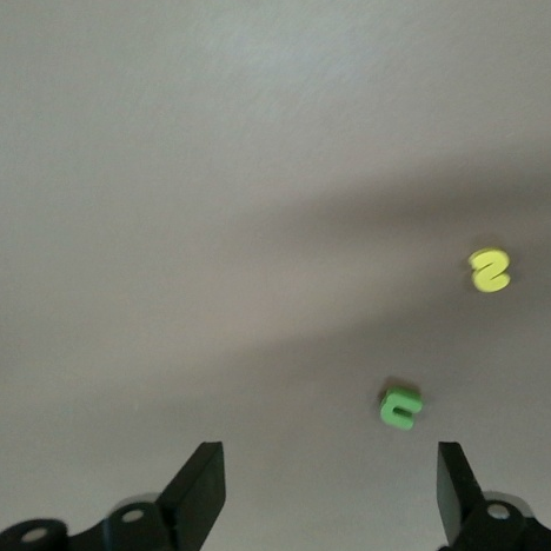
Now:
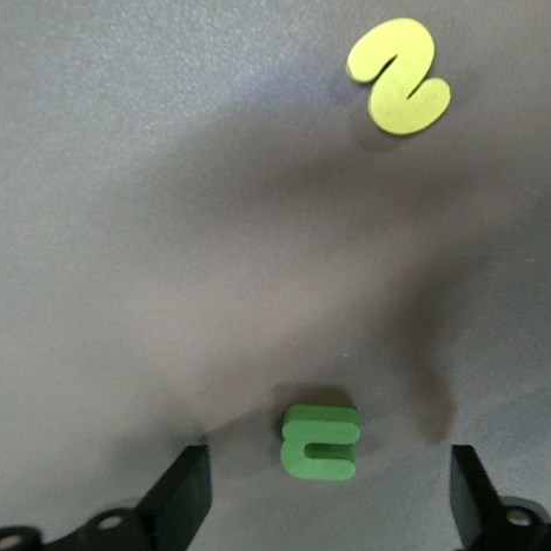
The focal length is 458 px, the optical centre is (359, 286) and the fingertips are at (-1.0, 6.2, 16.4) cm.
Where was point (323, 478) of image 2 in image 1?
[396, 426]
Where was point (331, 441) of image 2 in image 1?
[407, 408]
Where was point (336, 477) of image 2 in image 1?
[402, 427]
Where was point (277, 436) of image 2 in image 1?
[379, 400]
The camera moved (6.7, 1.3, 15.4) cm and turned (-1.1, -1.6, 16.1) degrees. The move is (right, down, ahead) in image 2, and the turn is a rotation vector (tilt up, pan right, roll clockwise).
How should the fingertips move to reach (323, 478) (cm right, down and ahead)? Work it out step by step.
Match in image 1: (396, 426)
Lens distortion: small
With the camera's turn undone = (396, 426) rotated by (1.1, 1.6, -16.1) degrees = (445, 400)
Shift in x = 445 − 323 = 122 px
Pixels from centre = 445 − 359 = 86 px
Depth = (focal length × move right − pixels from centre × move ahead) ÷ shift = (458 × 6.7 − 86 × 15.4) ÷ 122 = (3068.6 − 1324.4) ÷ 122 = 1744.2 ÷ 122 = 14.3 cm
Right of the camera = (x − centre x) × depth ÷ focal length = (323 − 359) × 14.3 ÷ 458 = -1.1 cm
Down from the camera = (y − centre y) × depth ÷ focal length = (478 − 286) × 14.3 ÷ 458 = 6.0 cm
Offset = (right, down, depth) − fingertips = (-1.1, 6.0, 14.3) − (-1.0, 6.2, 16.4) = (-0.1, -0.2, -2.1) cm
Between the fingers? yes
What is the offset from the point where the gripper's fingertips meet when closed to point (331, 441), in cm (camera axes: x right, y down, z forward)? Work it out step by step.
Match in image 1: (407, 408)
Lens distortion: small
With the camera's turn undone = (407, 408) rotated by (1.1, 1.6, -16.1) degrees = (450, 379)
Shift in x = 450 − 331 = 119 px
Pixels from centre = 450 − 359 = 91 px
Depth = (focal length × move right − pixels from centre × move ahead) ÷ shift = (458 × 6.7 − 91 × 15.4) ÷ 119 = (3068.6 − 1401.4) ÷ 119 = 1667.2 ÷ 119 = 14.0 cm
Right of the camera = (x − centre x) × depth ÷ focal length = (331 − 359) × 14.0 ÷ 458 = -0.9 cm
Down from the camera = (y − centre y) × depth ÷ focal length = (441 − 286) × 14.0 ÷ 458 = 4.7 cm
Offset = (right, down, depth) − fingertips = (-0.9, 4.7, 14.0) − (-1.0, 6.2, 16.4) = (0.1, -1.5, -2.4) cm
Between the fingers? maybe
